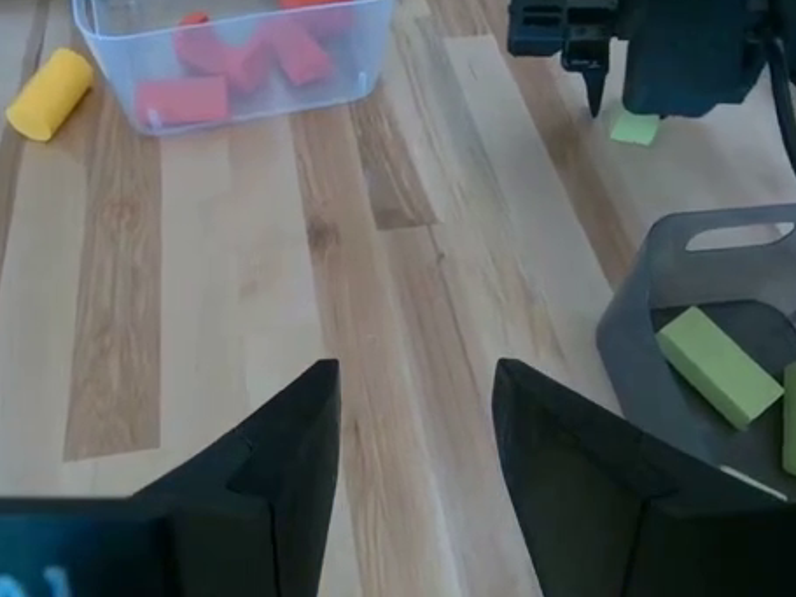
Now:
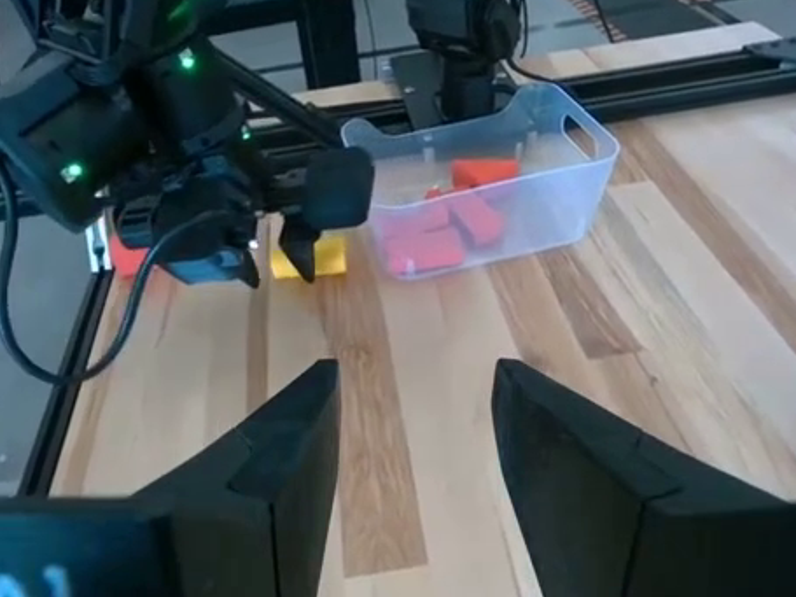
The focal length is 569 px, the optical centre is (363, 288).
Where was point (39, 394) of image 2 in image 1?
out of view
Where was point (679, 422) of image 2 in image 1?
[455, 301]
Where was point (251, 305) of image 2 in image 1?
[0, 148]
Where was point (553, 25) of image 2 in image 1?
out of view
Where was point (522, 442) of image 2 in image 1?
on the gripper
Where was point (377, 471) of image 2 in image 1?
[120, 347]
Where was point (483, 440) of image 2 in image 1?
[246, 314]
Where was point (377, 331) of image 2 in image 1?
[149, 187]
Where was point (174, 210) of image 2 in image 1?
moved
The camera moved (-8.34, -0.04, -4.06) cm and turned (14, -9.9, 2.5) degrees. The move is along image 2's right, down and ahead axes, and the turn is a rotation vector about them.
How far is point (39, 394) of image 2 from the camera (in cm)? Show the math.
Same point in image 1: out of view, so can't triangulate
Estimated depth ≈ 42.0 cm
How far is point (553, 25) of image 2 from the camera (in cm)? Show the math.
Same point in image 1: out of view, so can't triangulate
Estimated depth ≈ 283.7 cm
